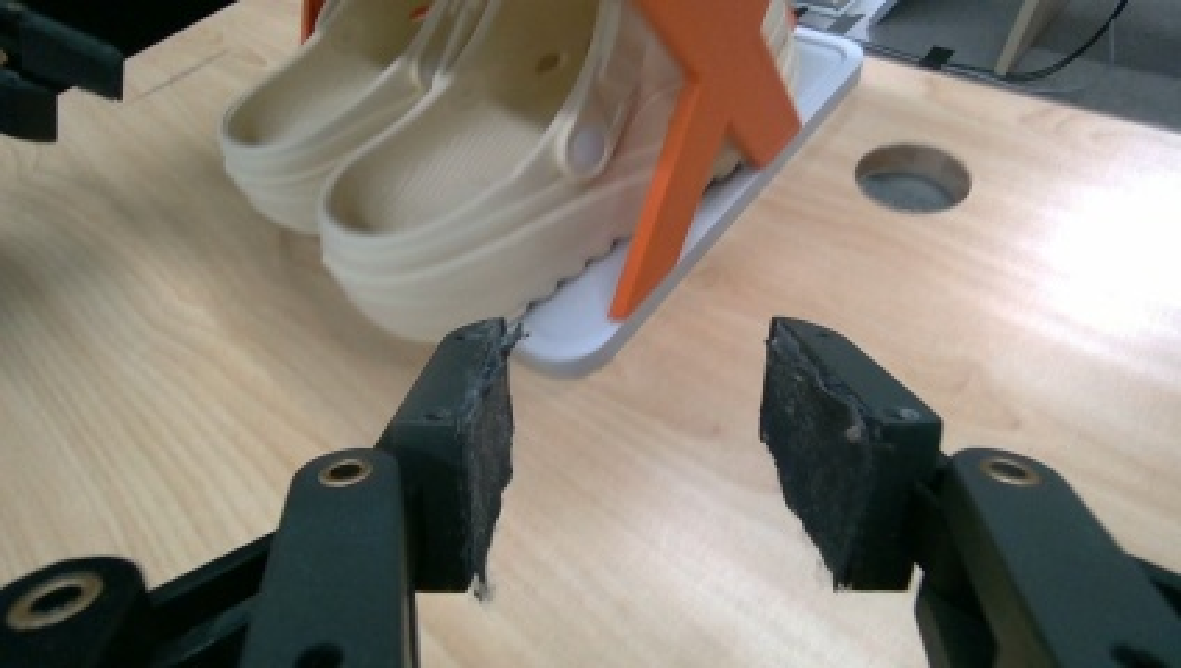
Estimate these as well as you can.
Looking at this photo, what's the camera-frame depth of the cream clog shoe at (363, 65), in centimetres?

It's roughly 31.3 centimetres from the lens.

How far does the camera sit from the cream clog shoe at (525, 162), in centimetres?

The camera is 21.4 centimetres from the cream clog shoe at (525, 162).

